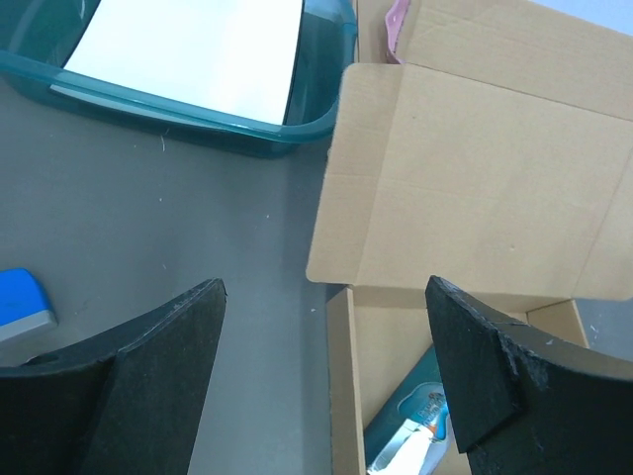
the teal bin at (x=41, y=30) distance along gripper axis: 0.32 metres
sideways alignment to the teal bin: Left by 0.29 metres
